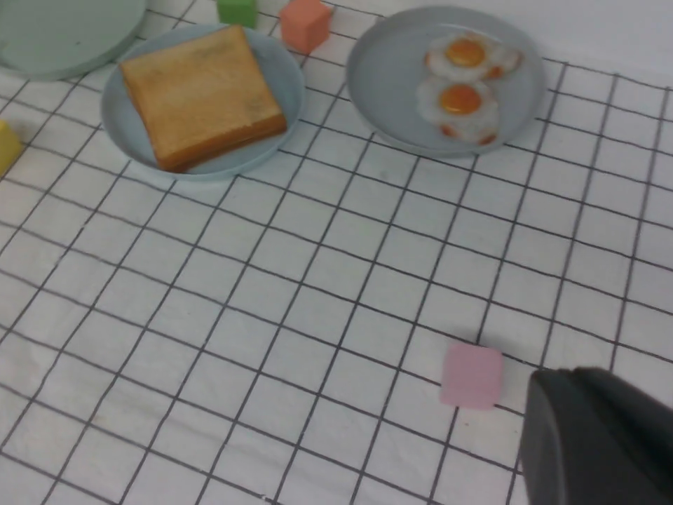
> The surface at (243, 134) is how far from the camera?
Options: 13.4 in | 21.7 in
21.7 in
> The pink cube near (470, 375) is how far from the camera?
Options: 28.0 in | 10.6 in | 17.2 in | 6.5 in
17.2 in
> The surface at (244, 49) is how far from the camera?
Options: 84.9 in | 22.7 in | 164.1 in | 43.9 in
22.7 in
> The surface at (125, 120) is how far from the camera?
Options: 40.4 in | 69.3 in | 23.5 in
23.5 in
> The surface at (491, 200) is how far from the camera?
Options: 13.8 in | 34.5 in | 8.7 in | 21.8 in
21.8 in
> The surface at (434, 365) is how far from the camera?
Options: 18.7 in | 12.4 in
18.7 in
